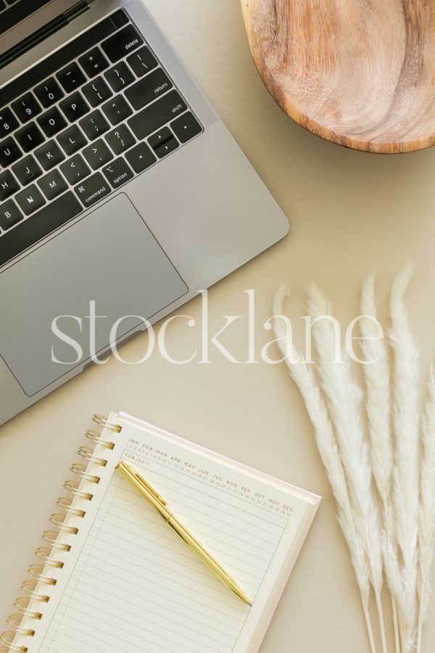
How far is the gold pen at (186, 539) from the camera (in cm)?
60.9
